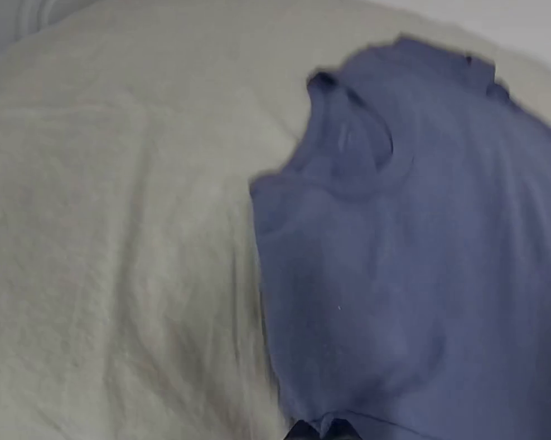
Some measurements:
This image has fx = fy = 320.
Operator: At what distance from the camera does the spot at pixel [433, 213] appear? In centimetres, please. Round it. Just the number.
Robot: 22
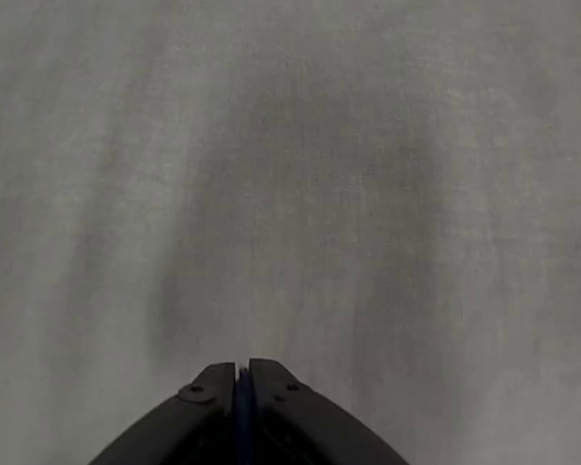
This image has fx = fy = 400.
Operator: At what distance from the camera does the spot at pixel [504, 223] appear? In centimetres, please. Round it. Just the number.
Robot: 15
